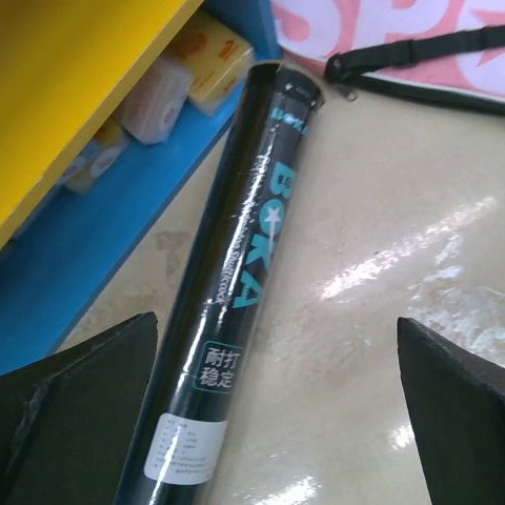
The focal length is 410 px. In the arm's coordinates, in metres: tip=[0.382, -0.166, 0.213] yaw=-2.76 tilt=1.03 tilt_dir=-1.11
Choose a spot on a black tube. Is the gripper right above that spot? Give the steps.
Black tube: at (176, 446)
Going straight down, the gripper lands at: (315, 328)
Error right in the picture ≈ -0.091 m
Error up in the picture ≈ -0.081 m
Picture right, in the arm's axes = (cos(yaw), sin(yaw)) = (cos(-2.76), sin(-2.76)) = (-0.928, -0.372)
Picture up, in the arm's axes = (-sin(yaw), cos(yaw)) = (0.372, -0.928)
Move = error right · picture right + error up · picture up = -0.091 · (-0.928, -0.372) + (-0.081) · (0.372, -0.928) = (0.054, 0.109) m
Goal = tip + move = (0.382, -0.166) + (0.054, 0.109) = (0.436, -0.057) m
Distance to move = √(0.054² + 0.109²) = 0.122 m
Lined up (within 0.02 m)? 0.122 ≥ 0.02, so no
